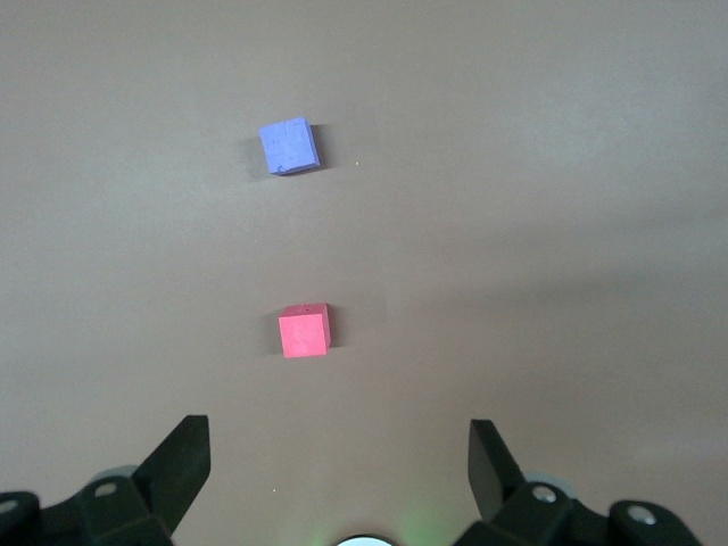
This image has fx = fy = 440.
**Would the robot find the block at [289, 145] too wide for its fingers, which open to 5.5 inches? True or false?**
False.

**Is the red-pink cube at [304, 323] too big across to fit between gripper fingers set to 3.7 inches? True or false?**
False.

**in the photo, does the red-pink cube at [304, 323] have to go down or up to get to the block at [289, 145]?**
up

